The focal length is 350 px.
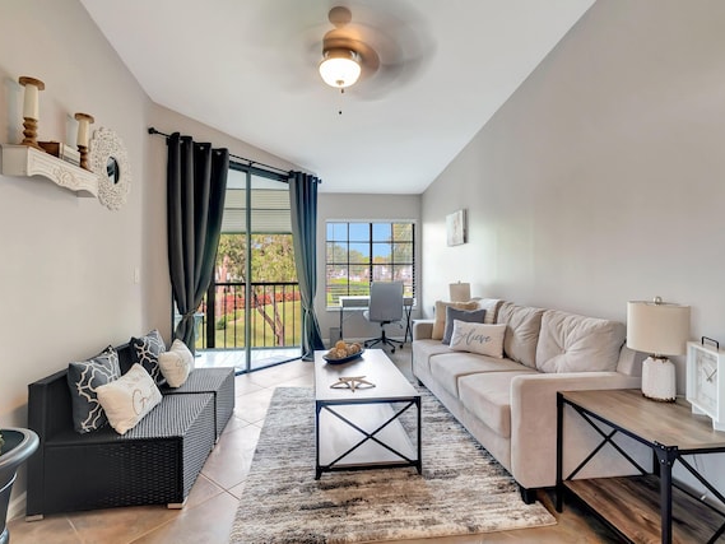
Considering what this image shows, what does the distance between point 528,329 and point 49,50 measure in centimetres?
367

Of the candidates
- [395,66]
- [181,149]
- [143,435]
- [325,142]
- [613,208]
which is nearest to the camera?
[143,435]

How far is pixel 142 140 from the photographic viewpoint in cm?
306

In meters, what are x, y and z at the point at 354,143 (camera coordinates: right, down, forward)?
(-0.09, -1.51, 4.13)

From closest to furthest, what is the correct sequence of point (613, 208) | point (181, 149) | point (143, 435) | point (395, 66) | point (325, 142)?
point (143, 435)
point (613, 208)
point (395, 66)
point (181, 149)
point (325, 142)

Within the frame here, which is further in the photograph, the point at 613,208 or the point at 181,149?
the point at 181,149

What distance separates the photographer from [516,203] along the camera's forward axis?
3423 mm

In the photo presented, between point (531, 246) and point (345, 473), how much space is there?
243 centimetres

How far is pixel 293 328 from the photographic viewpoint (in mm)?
5049

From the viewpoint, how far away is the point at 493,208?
3855 mm

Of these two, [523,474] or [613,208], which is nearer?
[523,474]

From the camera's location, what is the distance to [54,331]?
197 cm

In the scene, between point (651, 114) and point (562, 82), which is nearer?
point (651, 114)

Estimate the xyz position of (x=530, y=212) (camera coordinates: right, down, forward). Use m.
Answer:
(1.51, -0.54, 3.23)

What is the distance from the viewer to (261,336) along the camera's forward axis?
4632 mm

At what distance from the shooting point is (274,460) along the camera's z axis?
2255 millimetres

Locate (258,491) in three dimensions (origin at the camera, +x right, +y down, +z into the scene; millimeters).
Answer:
(-583, 1219, 1947)

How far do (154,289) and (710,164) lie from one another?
158 inches

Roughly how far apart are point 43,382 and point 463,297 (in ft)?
12.1

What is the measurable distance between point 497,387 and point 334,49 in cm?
248

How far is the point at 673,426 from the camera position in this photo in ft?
4.94

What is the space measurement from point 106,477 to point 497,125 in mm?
4194

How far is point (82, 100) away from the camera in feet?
7.32
